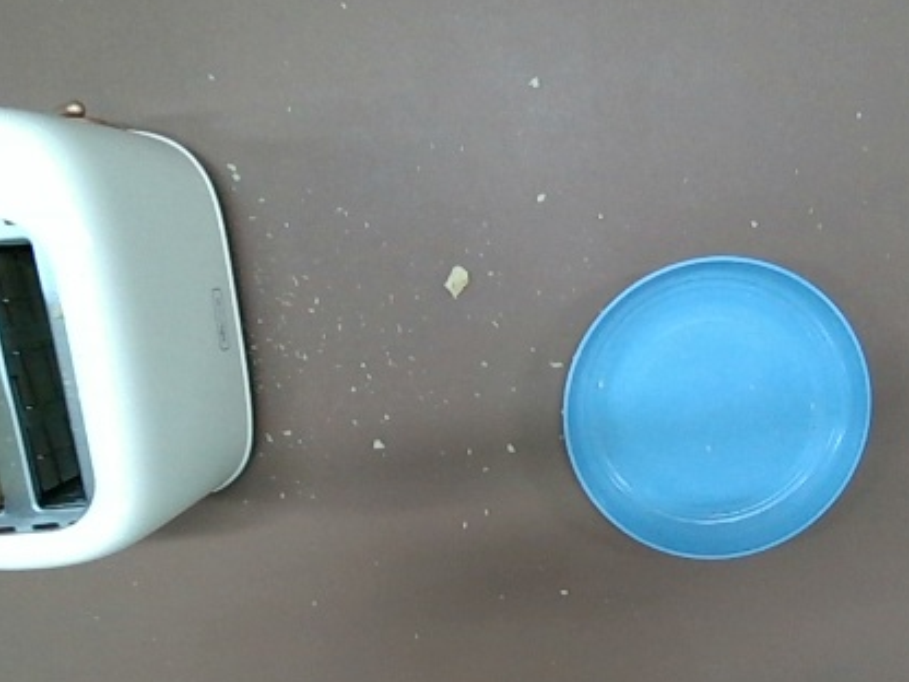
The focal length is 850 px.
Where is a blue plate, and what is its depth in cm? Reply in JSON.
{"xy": [717, 390], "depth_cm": 56.1}
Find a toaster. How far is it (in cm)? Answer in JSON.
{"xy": [71, 226], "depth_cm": 38.6}
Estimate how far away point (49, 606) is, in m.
0.595
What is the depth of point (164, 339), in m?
0.438
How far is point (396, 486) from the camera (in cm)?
57.8
